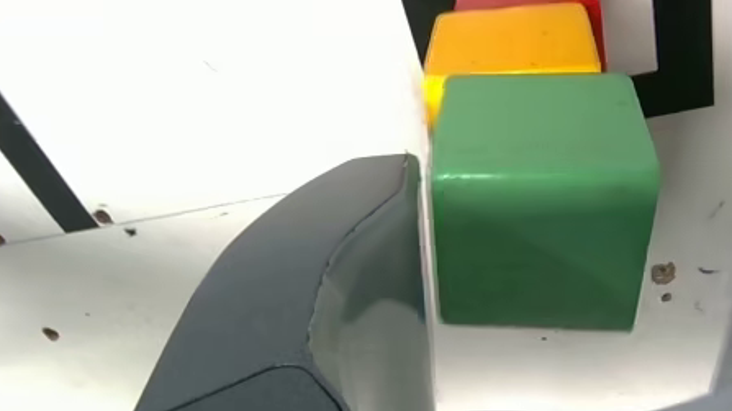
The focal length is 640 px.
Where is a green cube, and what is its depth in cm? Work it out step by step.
Pixel: (546, 179)
Edges: (433, 201), (655, 201)
Size in pixels = 655 − 433 = 222 px
Real size ≈ 3.4 cm
Distance = focal length × real size / size in pixels = 640 × 3.4 / 222 = 9.8 cm
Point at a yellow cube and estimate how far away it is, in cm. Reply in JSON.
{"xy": [546, 38], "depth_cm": 14.9}
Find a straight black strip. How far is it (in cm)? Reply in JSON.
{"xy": [18, 141], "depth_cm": 27.1}
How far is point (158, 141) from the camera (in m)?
0.262
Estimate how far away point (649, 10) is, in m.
0.206
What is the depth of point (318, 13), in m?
0.220
